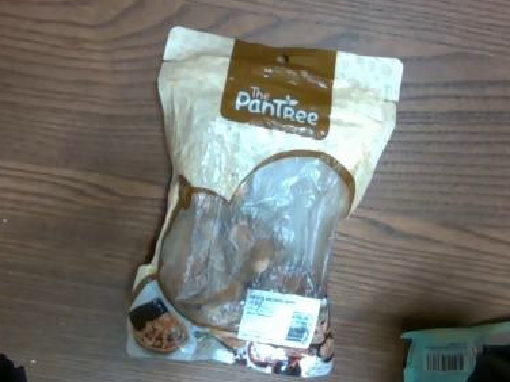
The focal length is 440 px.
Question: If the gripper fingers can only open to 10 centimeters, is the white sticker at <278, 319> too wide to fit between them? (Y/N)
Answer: N

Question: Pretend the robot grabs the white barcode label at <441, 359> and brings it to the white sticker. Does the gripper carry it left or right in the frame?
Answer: left

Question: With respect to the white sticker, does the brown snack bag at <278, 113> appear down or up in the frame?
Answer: up

